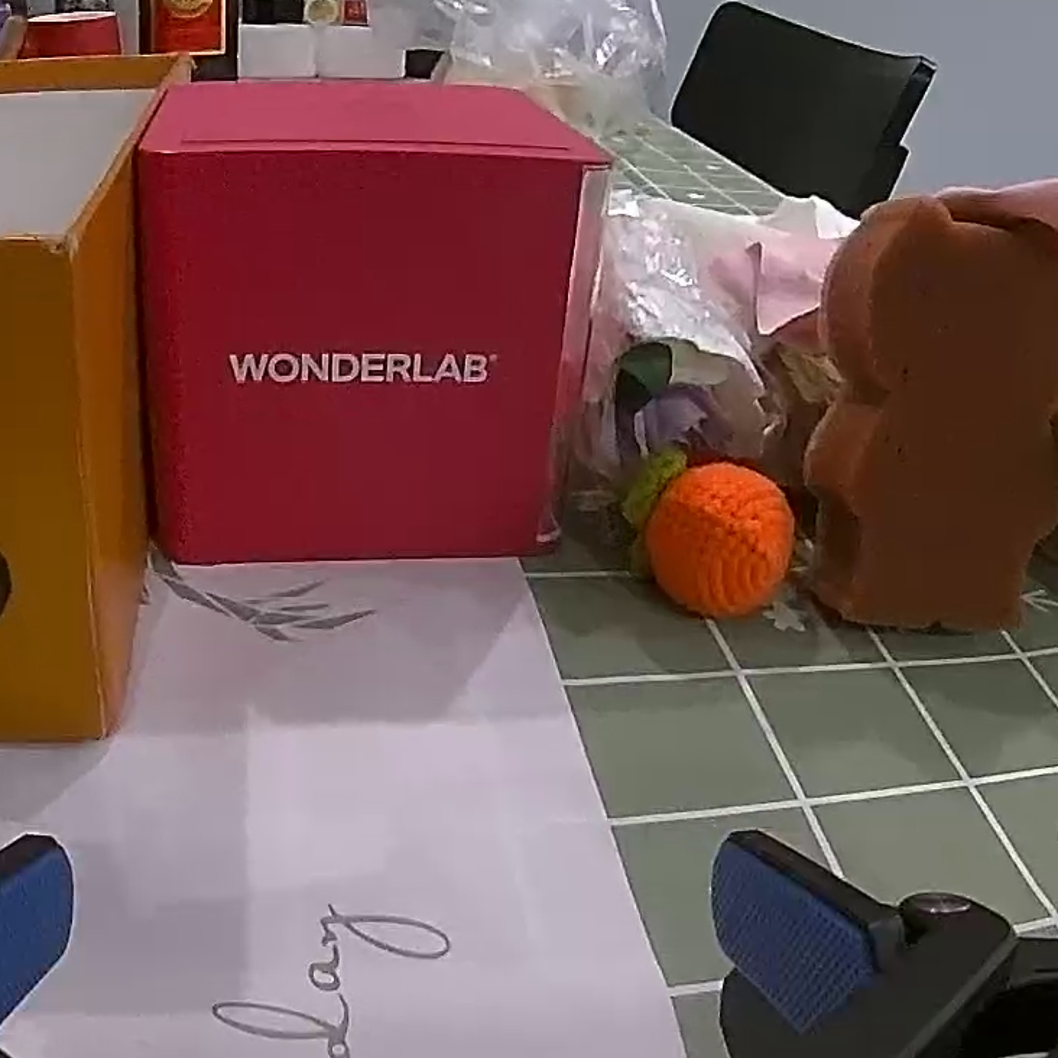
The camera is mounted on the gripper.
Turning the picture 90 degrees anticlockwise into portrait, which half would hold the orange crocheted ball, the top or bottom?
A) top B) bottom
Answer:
A)
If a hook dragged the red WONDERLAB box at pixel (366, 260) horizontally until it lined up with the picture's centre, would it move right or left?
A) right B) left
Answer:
A)
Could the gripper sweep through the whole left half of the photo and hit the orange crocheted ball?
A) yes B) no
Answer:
B)
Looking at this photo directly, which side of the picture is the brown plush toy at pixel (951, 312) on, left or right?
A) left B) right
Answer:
B)
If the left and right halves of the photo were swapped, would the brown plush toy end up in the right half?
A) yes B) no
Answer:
B)
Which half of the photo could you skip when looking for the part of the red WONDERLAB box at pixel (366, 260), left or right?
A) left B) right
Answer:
B)
